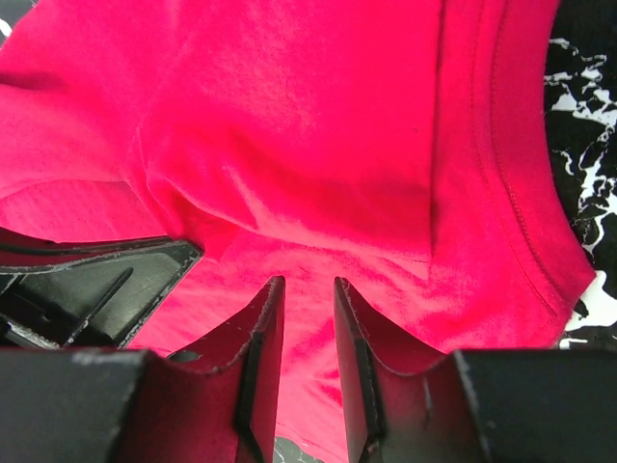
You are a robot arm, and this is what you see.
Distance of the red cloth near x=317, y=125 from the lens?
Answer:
16.7 cm
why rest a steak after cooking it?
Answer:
Resting lets the juices settle back into the meat so less runs out when you cut it.
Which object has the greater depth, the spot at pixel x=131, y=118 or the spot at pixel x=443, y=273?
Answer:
The spot at pixel x=131, y=118
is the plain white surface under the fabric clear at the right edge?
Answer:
It's not plain white, it's black with white streaks
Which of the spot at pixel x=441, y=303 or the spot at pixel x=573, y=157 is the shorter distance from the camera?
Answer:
The spot at pixel x=573, y=157
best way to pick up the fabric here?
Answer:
Pinch a raised fold or a free edge and lift slowly so it doesn't bunch up or snag.
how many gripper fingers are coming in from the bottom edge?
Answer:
Two
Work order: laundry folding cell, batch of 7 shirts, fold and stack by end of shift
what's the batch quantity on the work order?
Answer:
7 shirts
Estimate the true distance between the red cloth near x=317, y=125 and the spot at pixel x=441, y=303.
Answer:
10.6 cm
